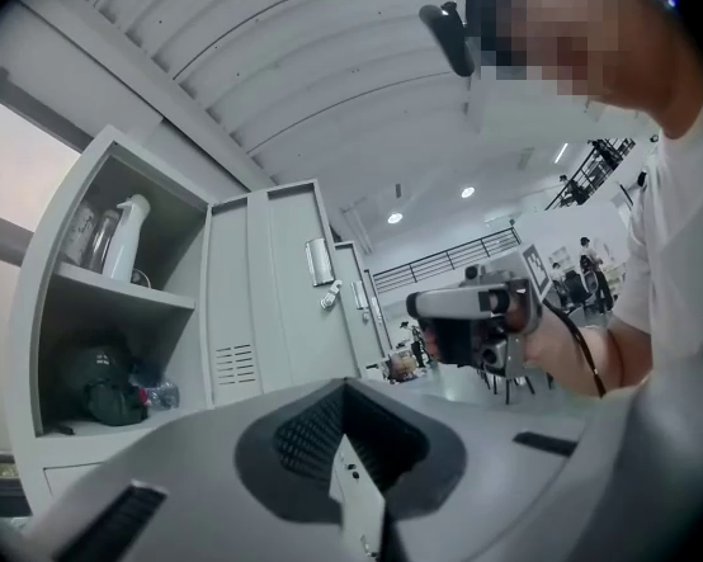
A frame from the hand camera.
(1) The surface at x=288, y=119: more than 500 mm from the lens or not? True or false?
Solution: True
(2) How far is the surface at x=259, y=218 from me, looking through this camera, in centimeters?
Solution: 35.3
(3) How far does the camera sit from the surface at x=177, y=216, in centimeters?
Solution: 33.5
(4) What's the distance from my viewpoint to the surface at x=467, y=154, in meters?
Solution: 1.535
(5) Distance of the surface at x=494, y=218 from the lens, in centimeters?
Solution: 628.9
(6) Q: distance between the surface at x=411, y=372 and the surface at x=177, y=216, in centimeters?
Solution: 517.7
